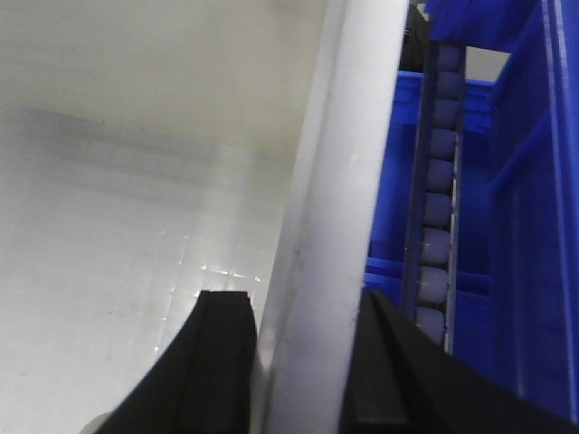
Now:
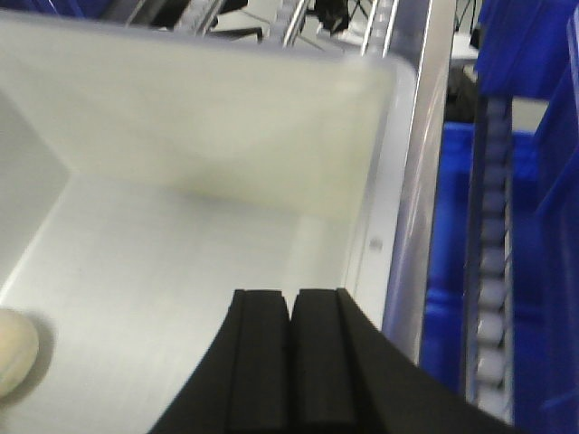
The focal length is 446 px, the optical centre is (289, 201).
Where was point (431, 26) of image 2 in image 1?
out of view
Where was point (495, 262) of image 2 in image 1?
[438, 250]
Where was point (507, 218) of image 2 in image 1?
[455, 193]
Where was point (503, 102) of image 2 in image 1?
[456, 51]
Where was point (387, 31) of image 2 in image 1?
out of view
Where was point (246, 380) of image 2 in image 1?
on the gripper
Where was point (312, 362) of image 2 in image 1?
on the gripper
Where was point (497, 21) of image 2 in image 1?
out of view
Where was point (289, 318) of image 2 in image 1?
on the gripper
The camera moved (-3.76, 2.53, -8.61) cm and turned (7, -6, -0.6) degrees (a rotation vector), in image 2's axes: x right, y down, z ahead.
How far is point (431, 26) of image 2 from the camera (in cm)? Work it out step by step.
In image 1: out of view, so can't triangulate
Depth ≈ 63.0 cm
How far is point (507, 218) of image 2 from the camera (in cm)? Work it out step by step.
In image 1: (455, 193)
Lens distortion: small
Corrected for the turn = (455, 193) rotated by (-7, 6, 0.6) degrees = (512, 251)
Disparity in y = 251 − 218 = 33 px
Pixels from centre = 251 − 201 = 50 px
Depth = (focal length × move down − pixels from centre × move ahead) ÷ disparity = (446 × 2.53 − 50 × (-8.61)) ÷ 33 = (1128.38 − (-430.5)) ÷ 33 = 1558.88 ÷ 33 = 47.2 cm
